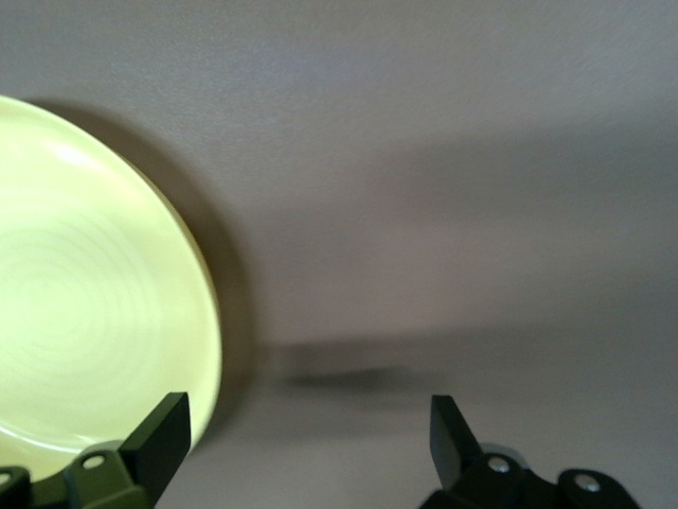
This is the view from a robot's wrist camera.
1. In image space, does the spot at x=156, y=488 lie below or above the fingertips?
Below.
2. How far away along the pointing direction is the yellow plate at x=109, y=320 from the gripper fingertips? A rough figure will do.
Around 3 centimetres.
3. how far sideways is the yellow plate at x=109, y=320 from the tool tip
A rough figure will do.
9 centimetres to the left.
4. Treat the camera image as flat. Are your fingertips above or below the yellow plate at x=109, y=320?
Below.
